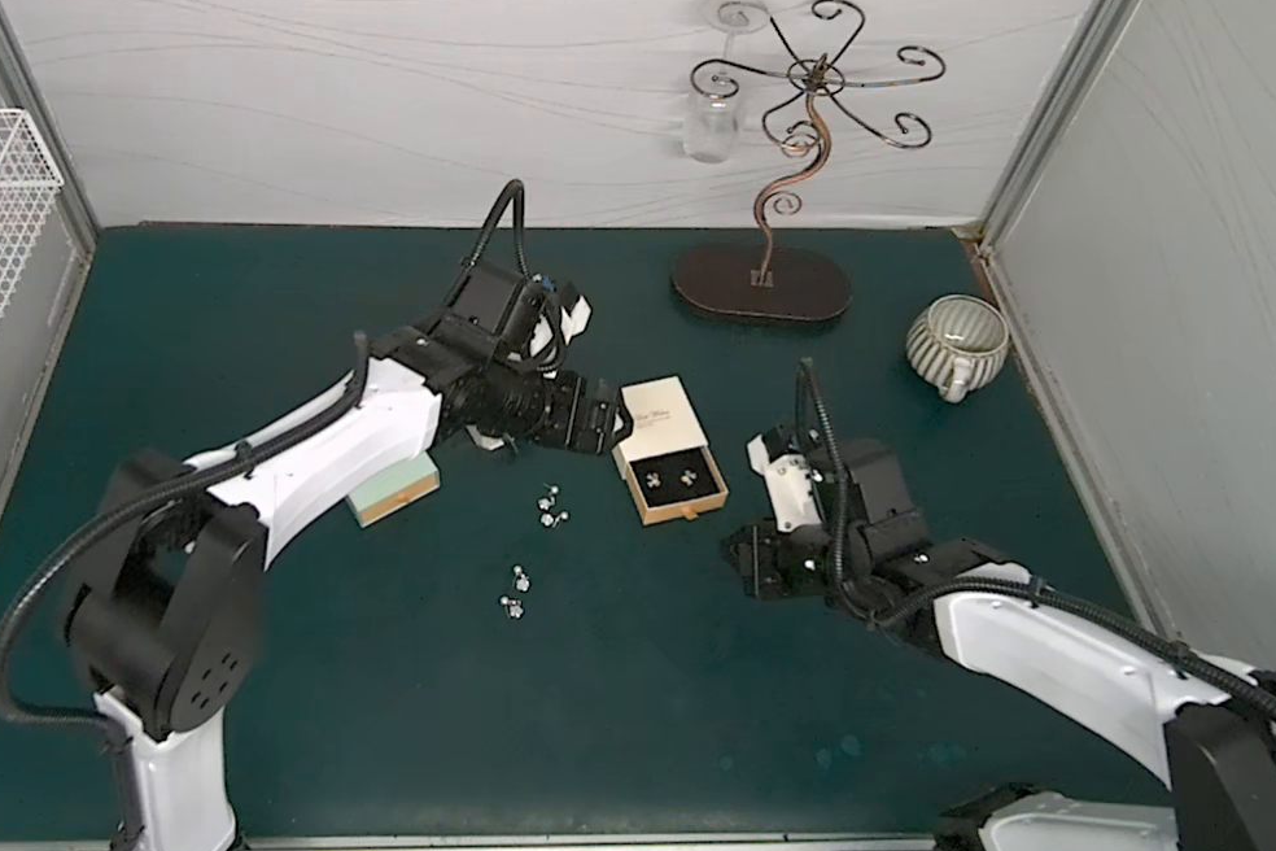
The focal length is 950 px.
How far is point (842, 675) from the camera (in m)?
0.864
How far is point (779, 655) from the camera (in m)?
0.895
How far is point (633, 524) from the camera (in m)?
0.976
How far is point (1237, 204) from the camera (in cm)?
87.2
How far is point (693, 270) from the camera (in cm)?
118.4
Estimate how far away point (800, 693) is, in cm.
86.3
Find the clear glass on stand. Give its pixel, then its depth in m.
(709, 125), 1.063 m
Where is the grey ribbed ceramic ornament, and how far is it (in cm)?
(960, 340), 111.3 cm
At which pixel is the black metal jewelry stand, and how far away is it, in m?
(761, 280), 1.172 m
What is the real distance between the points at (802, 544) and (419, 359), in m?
0.364
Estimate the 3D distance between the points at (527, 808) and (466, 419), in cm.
36.3
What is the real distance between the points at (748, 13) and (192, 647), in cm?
81.2
